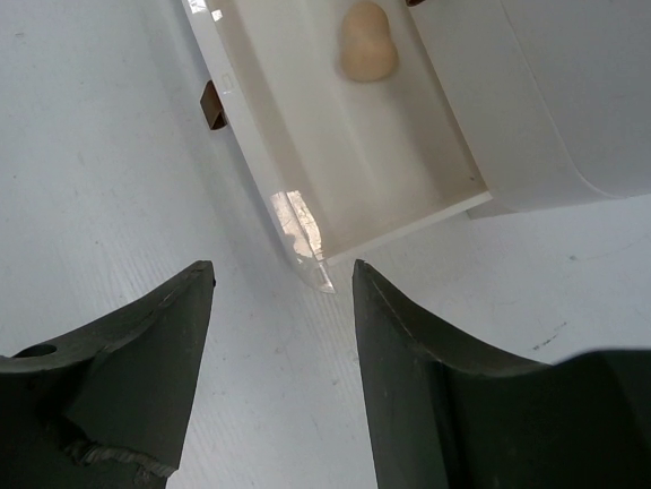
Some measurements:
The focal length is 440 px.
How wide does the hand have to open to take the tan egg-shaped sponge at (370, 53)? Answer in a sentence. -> Edge to edge, the tan egg-shaped sponge at (370, 53) spans 3.4 cm.
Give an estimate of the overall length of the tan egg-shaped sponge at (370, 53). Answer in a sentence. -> At its longest, the tan egg-shaped sponge at (370, 53) measures roughly 5.4 cm.
